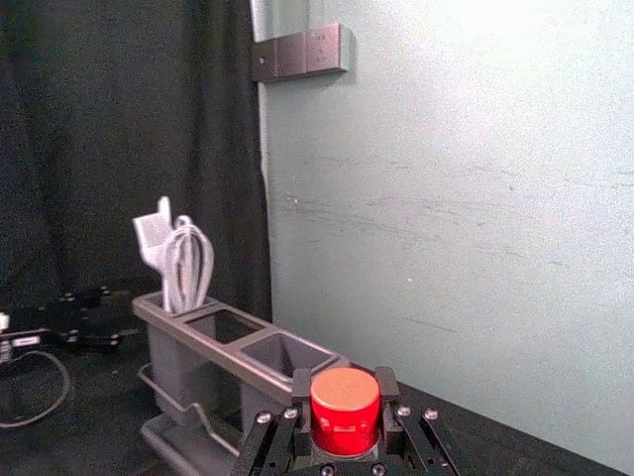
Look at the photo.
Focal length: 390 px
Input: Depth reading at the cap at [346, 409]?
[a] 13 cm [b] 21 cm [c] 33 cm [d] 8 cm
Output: a
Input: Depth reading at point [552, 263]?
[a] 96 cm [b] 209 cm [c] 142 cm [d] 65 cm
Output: d
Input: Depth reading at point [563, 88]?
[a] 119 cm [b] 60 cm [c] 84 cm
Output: b
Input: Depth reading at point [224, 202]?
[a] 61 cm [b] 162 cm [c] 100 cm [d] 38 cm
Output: c
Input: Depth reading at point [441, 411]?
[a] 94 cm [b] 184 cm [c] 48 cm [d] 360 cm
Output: c
